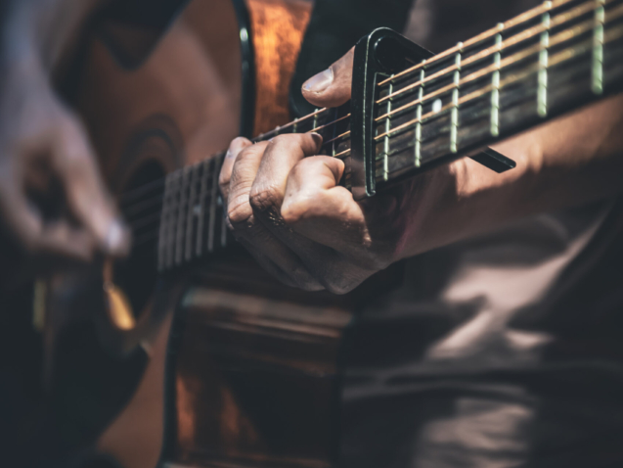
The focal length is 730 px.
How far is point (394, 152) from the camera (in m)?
0.219
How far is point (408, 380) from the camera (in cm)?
35.0
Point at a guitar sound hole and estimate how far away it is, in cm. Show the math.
Location: (142, 235)
Edges: (134, 315), (150, 161)
Apparent size = √((150 − 134)² + (315 − 161)²) = 155 px
Physical size ≈ 9.8 cm
Distance from the camera = focal length × physical size ÷ apparent size = 730 × 9.8 ÷ 155 = 46.2 cm
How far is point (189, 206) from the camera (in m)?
0.352
